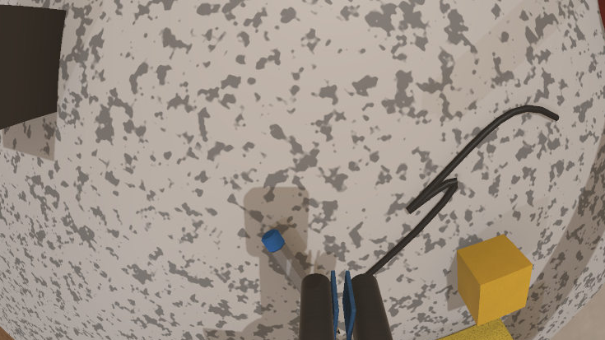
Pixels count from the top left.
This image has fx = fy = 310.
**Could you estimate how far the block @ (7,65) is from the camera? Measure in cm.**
It's roughly 8.6 centimetres from the lens.

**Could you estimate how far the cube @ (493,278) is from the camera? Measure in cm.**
It's roughly 13.3 centimetres from the lens.

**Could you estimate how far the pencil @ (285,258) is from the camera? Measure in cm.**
It's roughly 15.6 centimetres from the lens.

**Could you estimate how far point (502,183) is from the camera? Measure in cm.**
It's roughly 14.8 centimetres from the lens.

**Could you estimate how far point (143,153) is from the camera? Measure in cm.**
It's roughly 14.5 centimetres from the lens.

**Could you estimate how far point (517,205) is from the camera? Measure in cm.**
It's roughly 15.3 centimetres from the lens.

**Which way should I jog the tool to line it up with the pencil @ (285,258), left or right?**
Pretty sure it's left.

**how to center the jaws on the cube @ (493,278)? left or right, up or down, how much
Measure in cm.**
You'd go 8.5 centimetres right and 2.8 centimetres down.

